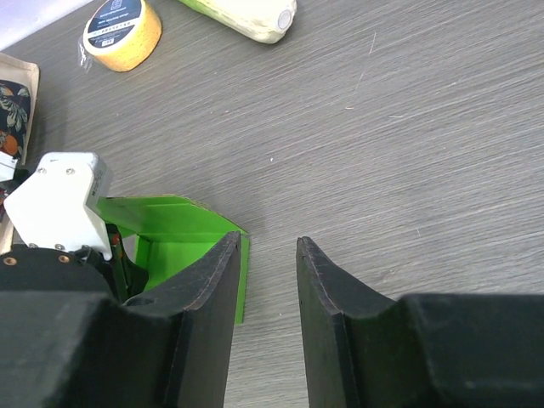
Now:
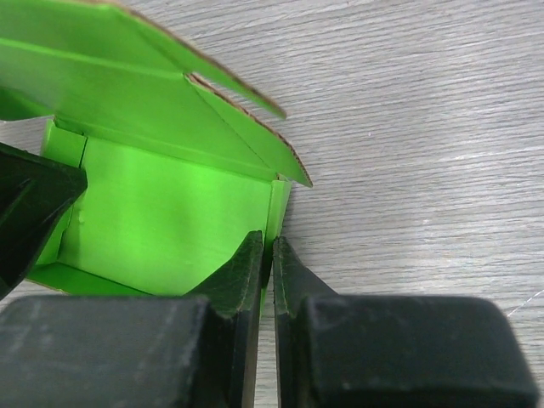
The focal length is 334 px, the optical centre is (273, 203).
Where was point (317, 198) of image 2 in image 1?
[260, 260]
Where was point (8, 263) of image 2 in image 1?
moved
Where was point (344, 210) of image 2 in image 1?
[273, 264]
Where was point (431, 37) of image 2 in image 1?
[304, 176]
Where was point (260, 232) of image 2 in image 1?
moved
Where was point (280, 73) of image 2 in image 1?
[239, 202]
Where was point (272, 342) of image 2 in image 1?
[244, 341]
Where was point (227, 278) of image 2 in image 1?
on the gripper
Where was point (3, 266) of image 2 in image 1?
moved
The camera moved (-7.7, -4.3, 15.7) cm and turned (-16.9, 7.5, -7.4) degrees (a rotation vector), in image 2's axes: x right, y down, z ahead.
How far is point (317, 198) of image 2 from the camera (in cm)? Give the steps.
In image 1: (260, 260)
Lens distortion: small
With the camera's turn undone = (260, 260) rotated by (16.9, -7.5, 7.4) degrees = (215, 156)
Parallax in x = 215 - 317 = -102 px
Pixels from centre = 215 - 273 = -58 px
Depth = (focal length * move right - pixels from centre * move ahead) / parallax = (334 * (-7.7) - (-58) * 15.7) / (-102) = (-2571.8 - (-910.6)) / (-102) = -1661.2 / (-102) = 16.3 cm
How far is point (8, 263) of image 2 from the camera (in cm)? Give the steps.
In image 1: it moved, so can't triangulate
Depth by eye ≈ 13.7 cm
